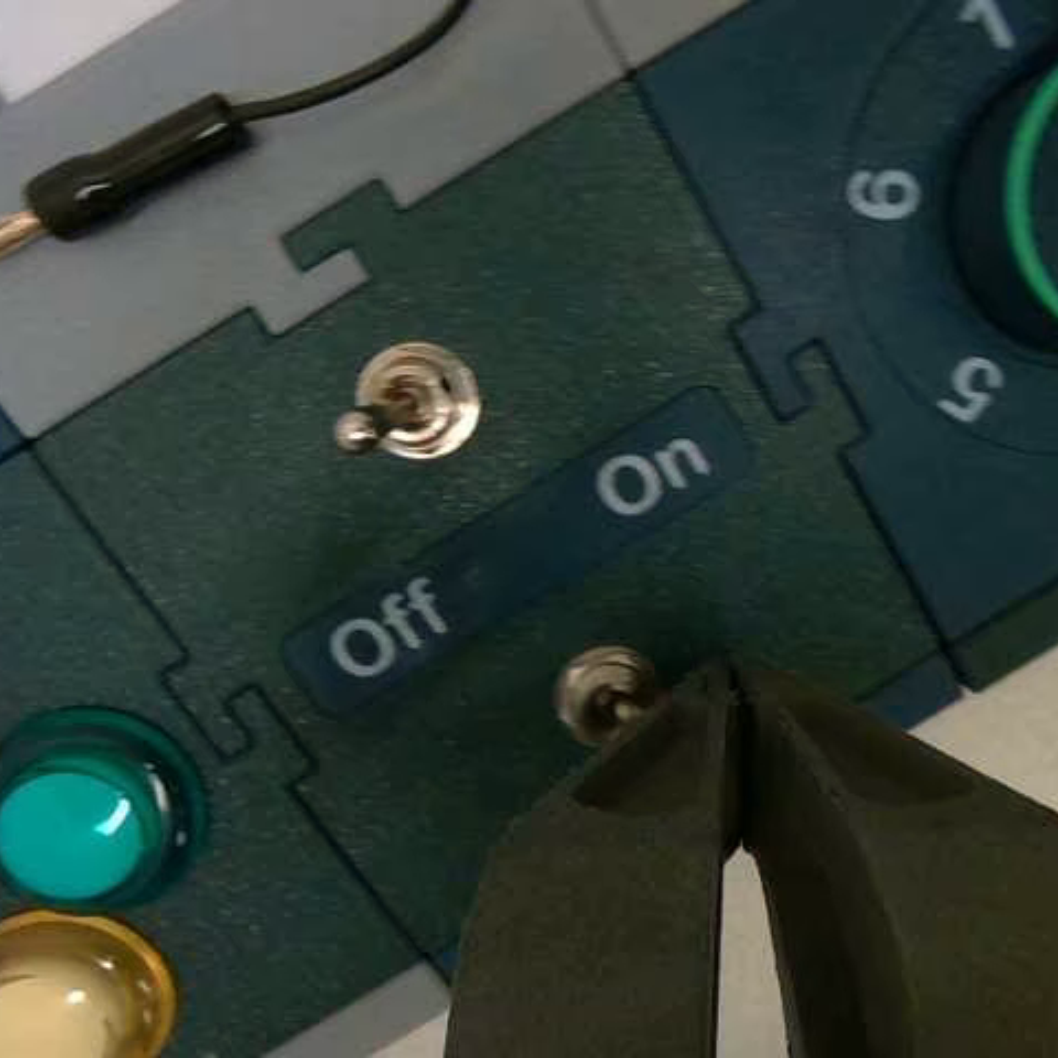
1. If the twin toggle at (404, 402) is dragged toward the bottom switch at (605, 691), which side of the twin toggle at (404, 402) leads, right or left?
Right
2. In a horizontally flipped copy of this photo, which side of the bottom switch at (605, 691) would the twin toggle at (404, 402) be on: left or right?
Right
